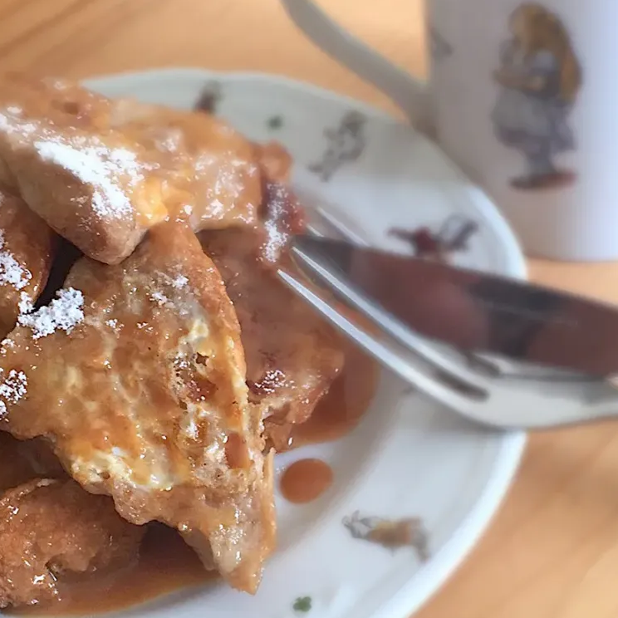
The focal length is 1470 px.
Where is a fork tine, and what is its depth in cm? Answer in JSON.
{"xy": [384, 350], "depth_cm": 33.4}
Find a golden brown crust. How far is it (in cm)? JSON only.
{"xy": [149, 397], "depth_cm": 30.2}
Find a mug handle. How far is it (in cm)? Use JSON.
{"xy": [317, 20], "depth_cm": 38.6}
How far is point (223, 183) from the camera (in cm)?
34.2
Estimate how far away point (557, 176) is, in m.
0.35
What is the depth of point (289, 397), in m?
0.33
